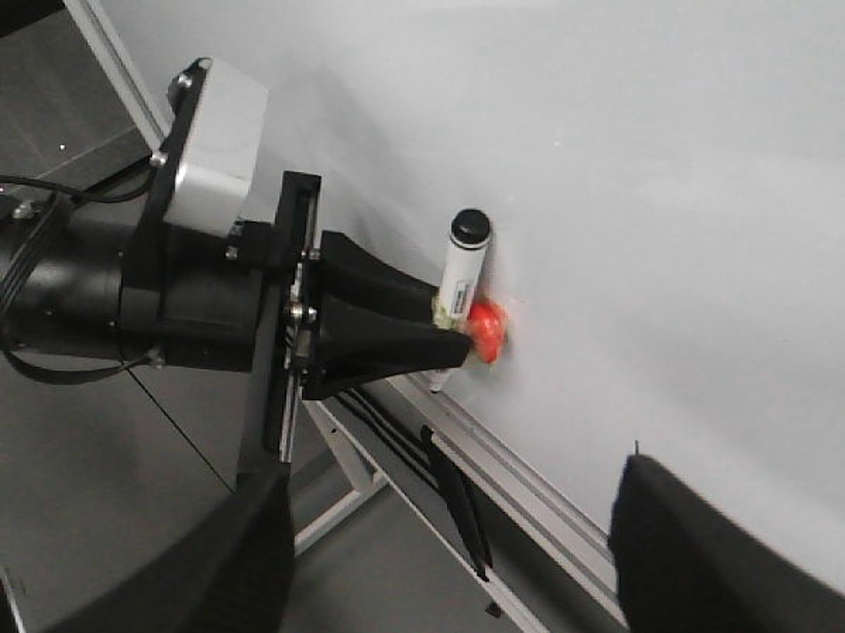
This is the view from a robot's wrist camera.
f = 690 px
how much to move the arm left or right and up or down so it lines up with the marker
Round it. Shift it 1 cm to the right and 1 cm up.
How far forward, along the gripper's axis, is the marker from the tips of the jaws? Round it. 17 cm ahead.
